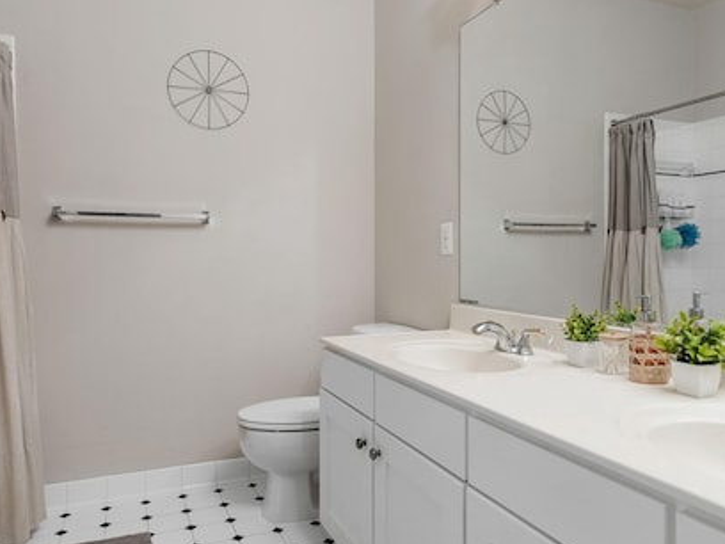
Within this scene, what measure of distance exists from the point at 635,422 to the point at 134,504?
216cm

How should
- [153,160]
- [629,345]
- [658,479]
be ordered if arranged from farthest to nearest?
[153,160]
[629,345]
[658,479]

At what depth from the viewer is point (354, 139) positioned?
109 inches

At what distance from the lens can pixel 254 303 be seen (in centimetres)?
261

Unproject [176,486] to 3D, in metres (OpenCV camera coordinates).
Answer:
(-0.84, 0.97, 2.48)

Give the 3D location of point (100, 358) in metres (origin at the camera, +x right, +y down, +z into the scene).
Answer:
(-1.13, 0.37, 2.36)

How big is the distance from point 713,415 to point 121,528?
6.89ft

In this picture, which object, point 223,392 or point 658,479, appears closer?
point 658,479

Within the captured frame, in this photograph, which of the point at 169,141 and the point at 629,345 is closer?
the point at 629,345

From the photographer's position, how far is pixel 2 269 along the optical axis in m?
1.92

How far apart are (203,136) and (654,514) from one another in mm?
2307

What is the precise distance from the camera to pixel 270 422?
6.95 feet

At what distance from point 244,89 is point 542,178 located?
1502 millimetres

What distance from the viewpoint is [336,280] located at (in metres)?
2.75

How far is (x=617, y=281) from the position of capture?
1.48 m

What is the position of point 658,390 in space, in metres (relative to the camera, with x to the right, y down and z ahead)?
(0.64, 0.26, 1.18)

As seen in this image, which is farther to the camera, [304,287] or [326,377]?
[304,287]

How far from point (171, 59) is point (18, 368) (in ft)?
4.69

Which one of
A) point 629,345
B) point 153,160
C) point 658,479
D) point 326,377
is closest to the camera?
point 658,479

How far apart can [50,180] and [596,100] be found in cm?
209

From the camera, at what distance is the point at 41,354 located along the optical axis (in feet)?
7.51

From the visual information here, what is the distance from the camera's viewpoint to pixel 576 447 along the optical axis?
2.70ft

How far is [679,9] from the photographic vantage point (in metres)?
1.29
